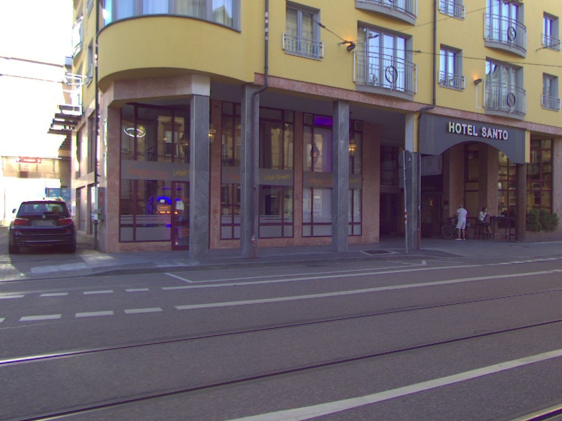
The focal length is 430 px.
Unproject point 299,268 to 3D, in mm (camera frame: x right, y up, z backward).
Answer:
(454, -1454, -11428)

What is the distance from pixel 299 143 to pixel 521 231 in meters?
11.2

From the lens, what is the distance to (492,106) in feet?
61.3

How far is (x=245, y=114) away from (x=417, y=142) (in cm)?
733

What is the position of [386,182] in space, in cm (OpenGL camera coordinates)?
(590, 155, -2482)

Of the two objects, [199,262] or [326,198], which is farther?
[326,198]

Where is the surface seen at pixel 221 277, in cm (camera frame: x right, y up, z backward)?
(-135, -143, -965)

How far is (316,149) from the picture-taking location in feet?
58.3

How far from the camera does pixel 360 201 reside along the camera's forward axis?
18897mm

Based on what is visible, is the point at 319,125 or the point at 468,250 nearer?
the point at 468,250

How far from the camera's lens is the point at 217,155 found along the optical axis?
50.0ft

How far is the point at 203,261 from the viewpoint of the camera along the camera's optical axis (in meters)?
11.6

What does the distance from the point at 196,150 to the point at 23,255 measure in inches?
229

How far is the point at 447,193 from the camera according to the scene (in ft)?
76.4

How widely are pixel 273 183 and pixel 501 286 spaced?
10970mm

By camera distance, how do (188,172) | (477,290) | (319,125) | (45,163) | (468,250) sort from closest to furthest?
(477,290) → (188,172) → (468,250) → (319,125) → (45,163)

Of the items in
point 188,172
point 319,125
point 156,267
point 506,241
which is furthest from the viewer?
point 506,241

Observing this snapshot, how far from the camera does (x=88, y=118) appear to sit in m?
16.9

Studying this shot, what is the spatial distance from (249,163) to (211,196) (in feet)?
9.52

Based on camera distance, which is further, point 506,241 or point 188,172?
point 506,241

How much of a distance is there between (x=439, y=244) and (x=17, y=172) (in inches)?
1005

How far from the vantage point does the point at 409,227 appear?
54.3ft

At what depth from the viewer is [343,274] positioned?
32.7ft
